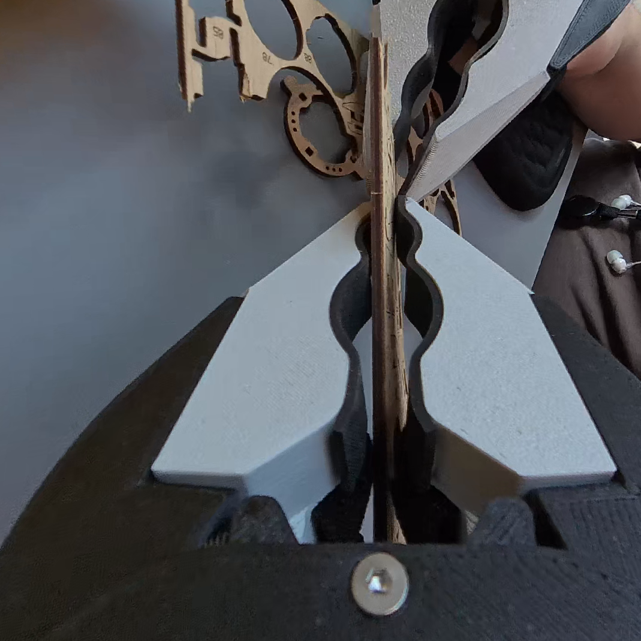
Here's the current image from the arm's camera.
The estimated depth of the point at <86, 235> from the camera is 0.146 meters.
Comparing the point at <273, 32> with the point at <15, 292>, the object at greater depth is the point at <273, 32>.
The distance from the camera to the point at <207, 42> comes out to 0.124 meters.
